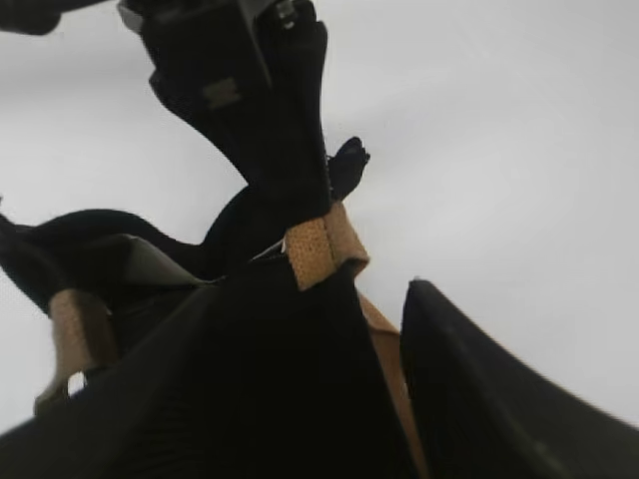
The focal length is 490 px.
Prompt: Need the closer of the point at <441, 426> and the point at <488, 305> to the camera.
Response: the point at <441, 426>

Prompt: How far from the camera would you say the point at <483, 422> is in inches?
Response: approximately 2.8 inches

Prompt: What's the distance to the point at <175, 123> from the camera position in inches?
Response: approximately 15.6 inches

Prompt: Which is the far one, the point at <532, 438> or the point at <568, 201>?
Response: the point at <568, 201>

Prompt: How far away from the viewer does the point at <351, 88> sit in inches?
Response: approximately 17.2 inches

